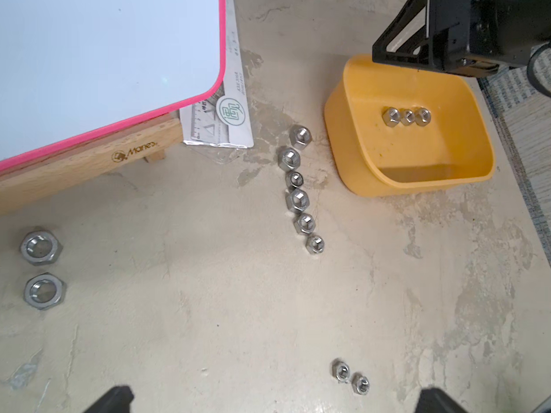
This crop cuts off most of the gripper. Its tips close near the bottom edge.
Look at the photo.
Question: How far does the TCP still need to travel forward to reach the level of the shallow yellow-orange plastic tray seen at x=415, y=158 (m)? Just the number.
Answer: 0.376

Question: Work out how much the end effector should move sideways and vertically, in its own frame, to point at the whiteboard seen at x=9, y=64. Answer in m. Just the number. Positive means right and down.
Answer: [-0.152, -0.092]

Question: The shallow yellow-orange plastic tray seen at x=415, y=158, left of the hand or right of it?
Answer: right

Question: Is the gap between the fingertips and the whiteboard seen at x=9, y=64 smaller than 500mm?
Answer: yep

